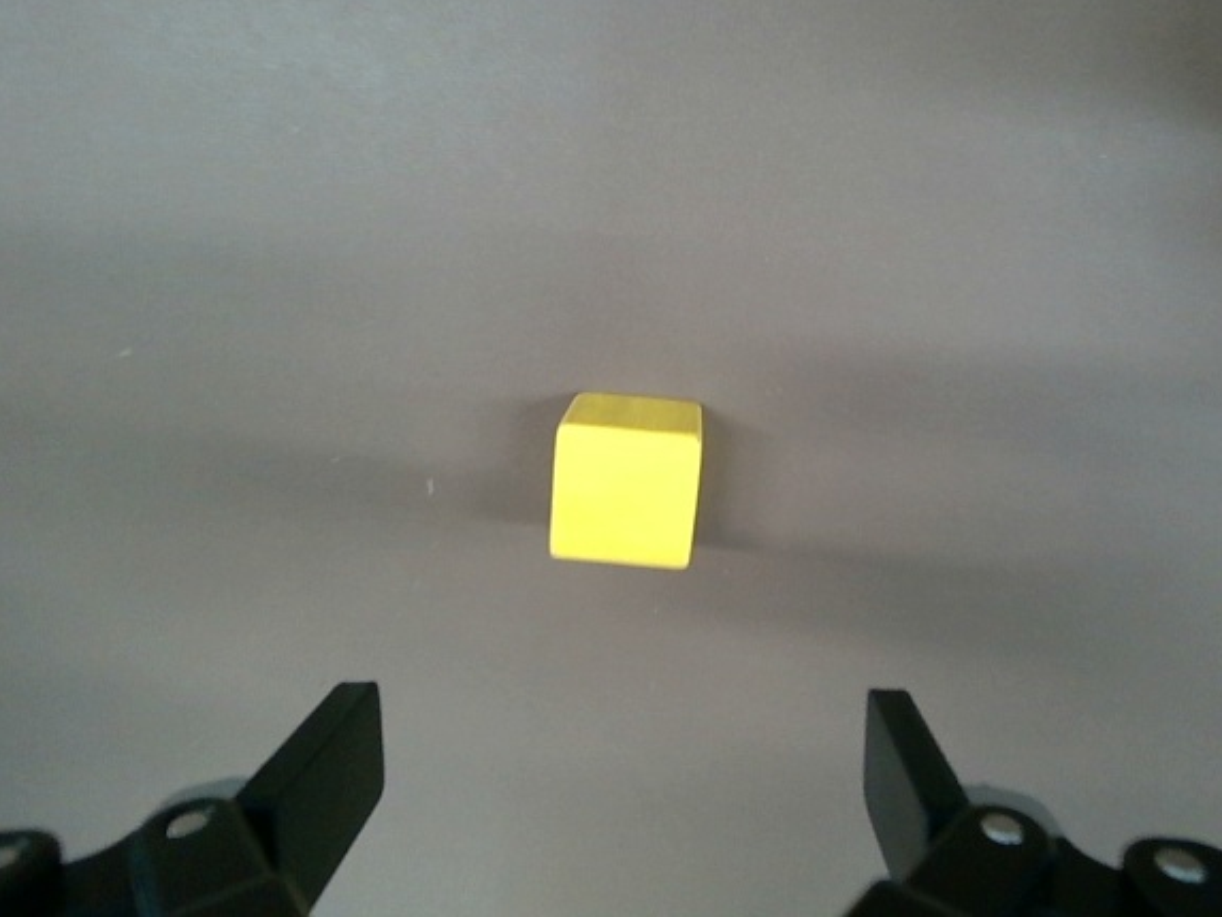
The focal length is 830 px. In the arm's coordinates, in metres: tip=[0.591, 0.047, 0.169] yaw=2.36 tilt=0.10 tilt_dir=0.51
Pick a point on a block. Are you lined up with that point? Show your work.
Block: pixel (623, 478)
Going straight down, the gripper lands at: (661, 503)
Offset right in the image ~ -0.013 m
Offset up in the image ~ 0.009 m
Image right, in the arm's axes = (cos(yaw), sin(yaw)) = (cos(2.36), sin(2.36)) = (-0.710, 0.704)
Image up, in the arm's axes = (-sin(yaw), cos(yaw)) = (-0.704, -0.710)
Move = offset right * image right + offset up * image up = -0.013 * (-0.710, 0.704) + 0.009 * (-0.704, -0.710) = (0.003, -0.016) m
Goal = tip + move = (0.591, 0.047) + (0.003, -0.016) = (0.594, 0.031) m
Length of the move = sqrt(0.003**2 + (-0.016)**2) = 0.016 m
Lined up (within 0.02 m)? 0.016 < 0.02, so yes
